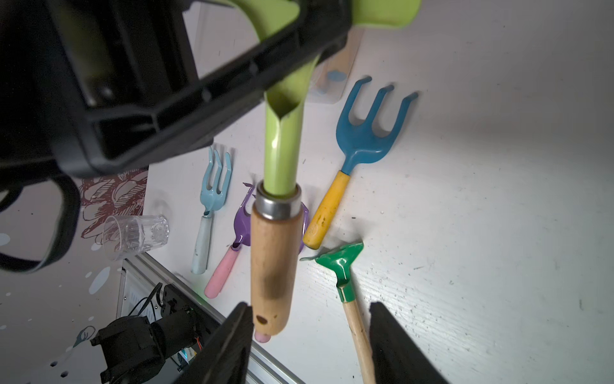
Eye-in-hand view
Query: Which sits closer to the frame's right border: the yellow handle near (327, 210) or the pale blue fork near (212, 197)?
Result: the yellow handle
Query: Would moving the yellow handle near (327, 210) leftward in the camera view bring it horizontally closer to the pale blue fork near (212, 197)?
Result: yes
